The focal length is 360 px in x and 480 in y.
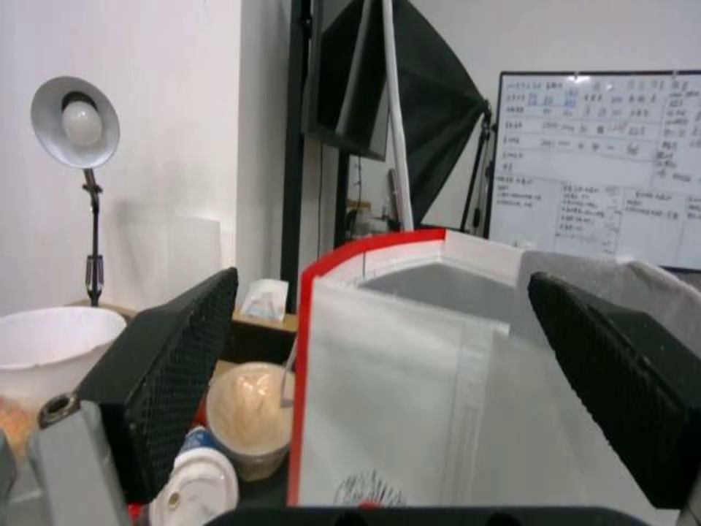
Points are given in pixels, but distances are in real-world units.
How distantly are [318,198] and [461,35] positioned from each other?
167.7cm

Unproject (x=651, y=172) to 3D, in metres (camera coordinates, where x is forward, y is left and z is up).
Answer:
(2.087, -1.800, 0.418)

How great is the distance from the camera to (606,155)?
2.132 metres

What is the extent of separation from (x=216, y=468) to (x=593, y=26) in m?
2.670

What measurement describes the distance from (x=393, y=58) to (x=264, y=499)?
102.9cm

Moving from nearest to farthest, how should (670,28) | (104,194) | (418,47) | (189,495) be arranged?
(189,495), (104,194), (418,47), (670,28)

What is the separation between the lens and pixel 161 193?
891mm

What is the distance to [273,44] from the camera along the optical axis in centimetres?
91.7

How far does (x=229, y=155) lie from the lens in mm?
832

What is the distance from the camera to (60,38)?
906 mm

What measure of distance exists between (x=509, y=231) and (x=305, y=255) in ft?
5.496

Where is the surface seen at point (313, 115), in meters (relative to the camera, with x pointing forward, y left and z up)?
(0.742, 0.078, 0.236)

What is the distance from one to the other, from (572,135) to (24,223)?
8.651 ft

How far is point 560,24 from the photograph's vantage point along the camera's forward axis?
2149 mm

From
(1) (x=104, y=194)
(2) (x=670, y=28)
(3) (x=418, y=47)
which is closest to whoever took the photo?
(1) (x=104, y=194)

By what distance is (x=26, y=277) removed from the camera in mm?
1048

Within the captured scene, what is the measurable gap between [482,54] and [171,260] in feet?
7.132

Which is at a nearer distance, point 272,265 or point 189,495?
point 189,495

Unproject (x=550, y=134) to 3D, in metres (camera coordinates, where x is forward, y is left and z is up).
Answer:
(2.190, -1.251, 0.613)

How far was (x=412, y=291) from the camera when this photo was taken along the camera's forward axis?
0.376m

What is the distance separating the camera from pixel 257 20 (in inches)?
33.38

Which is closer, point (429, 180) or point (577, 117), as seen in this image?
point (429, 180)

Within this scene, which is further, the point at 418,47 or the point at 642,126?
the point at 642,126
